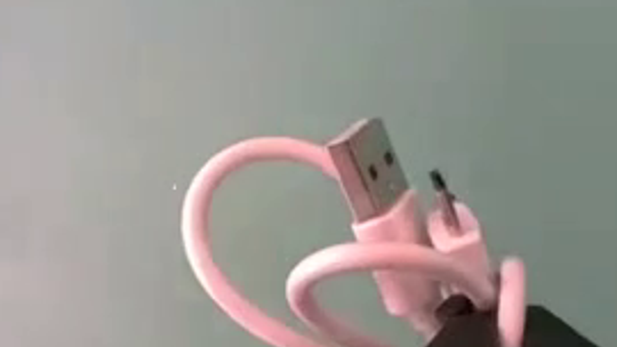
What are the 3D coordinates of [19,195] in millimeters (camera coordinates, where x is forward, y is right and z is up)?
(241, -86, -7)

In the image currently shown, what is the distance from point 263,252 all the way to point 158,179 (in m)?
0.04

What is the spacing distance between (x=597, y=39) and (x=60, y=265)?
0.17m

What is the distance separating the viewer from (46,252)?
0.784 ft

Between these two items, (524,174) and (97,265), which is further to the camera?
(97,265)

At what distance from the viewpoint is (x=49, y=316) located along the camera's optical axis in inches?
9.55

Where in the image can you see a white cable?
(353, 247)

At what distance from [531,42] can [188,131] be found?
0.314ft

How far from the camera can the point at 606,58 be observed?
0.15 meters

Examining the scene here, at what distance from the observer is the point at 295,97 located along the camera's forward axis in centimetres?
19.0

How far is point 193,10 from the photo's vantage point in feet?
0.66

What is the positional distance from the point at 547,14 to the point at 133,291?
5.52 inches

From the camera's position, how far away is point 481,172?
0.17 meters

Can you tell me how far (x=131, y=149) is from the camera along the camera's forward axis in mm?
218

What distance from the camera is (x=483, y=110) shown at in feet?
0.55

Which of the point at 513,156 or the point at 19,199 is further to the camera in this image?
the point at 19,199

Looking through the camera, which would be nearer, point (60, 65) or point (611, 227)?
point (611, 227)

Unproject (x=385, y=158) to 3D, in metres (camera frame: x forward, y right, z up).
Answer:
(0.113, 0.012, 0.002)
